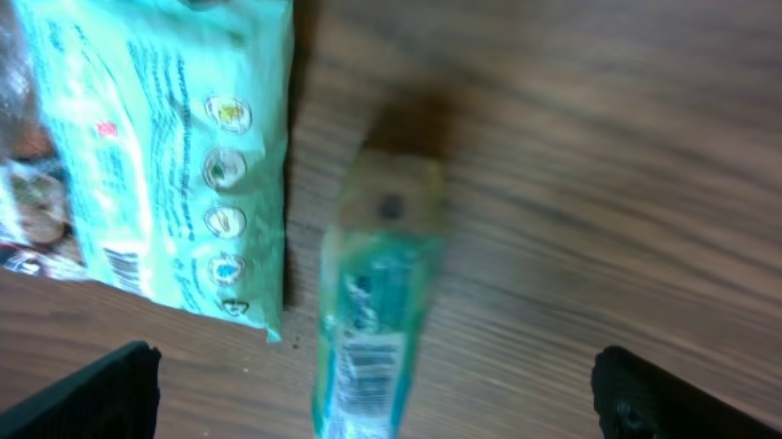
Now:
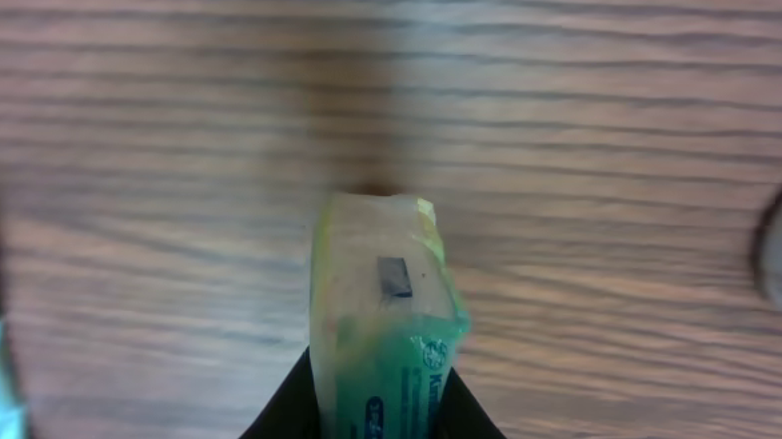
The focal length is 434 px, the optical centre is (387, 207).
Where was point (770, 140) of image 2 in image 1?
out of view
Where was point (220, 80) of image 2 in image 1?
out of view
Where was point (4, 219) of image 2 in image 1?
[320, 20]
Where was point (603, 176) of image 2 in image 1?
out of view
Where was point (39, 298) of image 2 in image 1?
[329, 118]
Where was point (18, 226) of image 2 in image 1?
[331, 30]
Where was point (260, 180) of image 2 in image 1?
[633, 8]
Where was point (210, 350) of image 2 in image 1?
[488, 213]
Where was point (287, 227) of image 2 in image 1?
[640, 78]
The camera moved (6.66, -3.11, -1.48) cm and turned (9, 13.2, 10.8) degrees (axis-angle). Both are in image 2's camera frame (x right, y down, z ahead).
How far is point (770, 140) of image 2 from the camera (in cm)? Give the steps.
Same point in image 1: out of view, so can't triangulate
Depth: about 14.8 cm
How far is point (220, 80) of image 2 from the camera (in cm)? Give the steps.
Same point in image 1: out of view, so can't triangulate
Depth: about 12.9 cm
